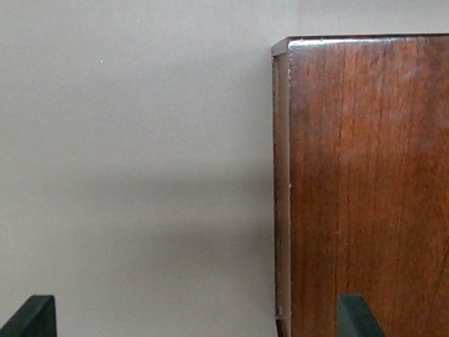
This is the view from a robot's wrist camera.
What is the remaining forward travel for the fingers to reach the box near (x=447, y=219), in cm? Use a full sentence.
The axial distance from the jaws to the box near (x=447, y=219) is 20.4 cm.

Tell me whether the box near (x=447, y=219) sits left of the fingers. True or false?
False.

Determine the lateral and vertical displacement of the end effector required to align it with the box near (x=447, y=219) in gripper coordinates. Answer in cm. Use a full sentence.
The sideways and vertical offset from the gripper's axis to the box near (x=447, y=219) is 18.0 cm to the right and 2.9 cm down.

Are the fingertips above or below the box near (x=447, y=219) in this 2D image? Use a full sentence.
In the 2D image, the fingertips are below the box near (x=447, y=219).

